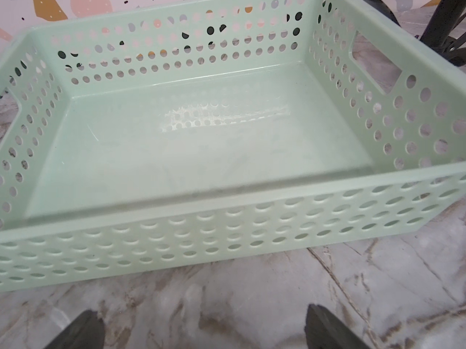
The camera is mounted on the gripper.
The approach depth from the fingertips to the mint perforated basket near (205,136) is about 17.8 centimetres.
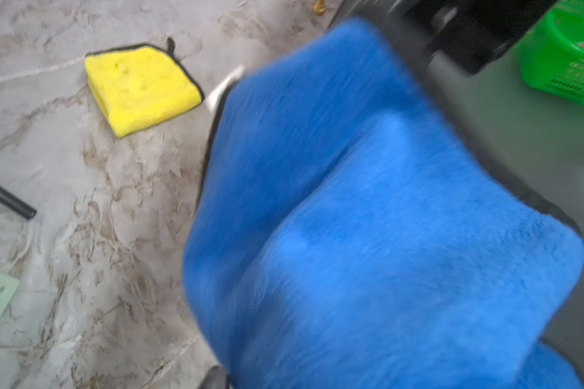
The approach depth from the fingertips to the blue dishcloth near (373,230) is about 1.5 centimetres.
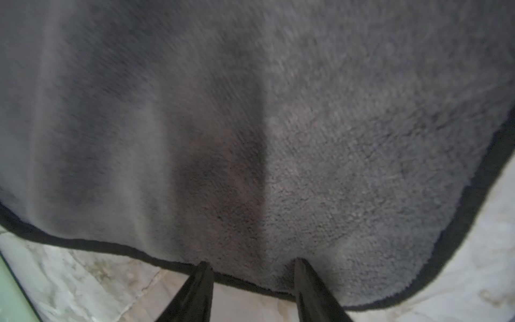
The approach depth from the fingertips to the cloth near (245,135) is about 1.1 centimetres.
